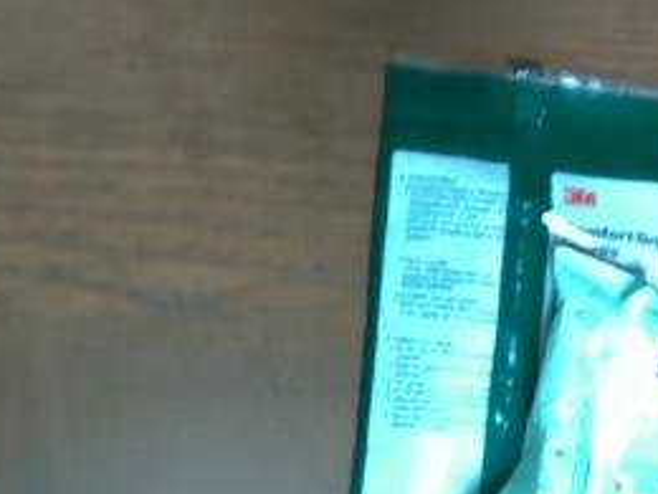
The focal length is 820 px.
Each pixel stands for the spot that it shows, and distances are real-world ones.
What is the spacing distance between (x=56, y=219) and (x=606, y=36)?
25.6 centimetres

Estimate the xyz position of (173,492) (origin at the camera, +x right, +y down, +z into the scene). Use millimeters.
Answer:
(-64, 103, 343)

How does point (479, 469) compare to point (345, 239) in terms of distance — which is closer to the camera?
point (479, 469)

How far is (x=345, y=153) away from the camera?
1.202 ft

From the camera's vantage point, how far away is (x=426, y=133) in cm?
36.1

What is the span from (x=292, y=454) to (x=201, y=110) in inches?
6.00

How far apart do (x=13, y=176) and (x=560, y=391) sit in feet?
0.793

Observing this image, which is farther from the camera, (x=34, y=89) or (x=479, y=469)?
(x=34, y=89)

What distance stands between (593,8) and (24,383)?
30.0 cm

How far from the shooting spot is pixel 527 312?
34.2cm

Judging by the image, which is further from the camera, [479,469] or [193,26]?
[193,26]

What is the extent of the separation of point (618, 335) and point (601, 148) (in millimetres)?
88

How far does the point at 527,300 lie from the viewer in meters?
0.343

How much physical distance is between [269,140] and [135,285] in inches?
3.30

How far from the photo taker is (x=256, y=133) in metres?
0.366

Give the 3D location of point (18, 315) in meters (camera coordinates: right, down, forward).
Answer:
(-0.127, 0.029, 0.352)

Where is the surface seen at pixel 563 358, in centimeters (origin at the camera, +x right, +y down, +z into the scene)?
(9.4, 4.4, 31.9)

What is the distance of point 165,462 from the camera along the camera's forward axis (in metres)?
0.345

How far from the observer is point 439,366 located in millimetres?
340

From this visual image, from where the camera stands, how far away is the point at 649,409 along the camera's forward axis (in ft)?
1.063

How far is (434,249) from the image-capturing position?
0.348m
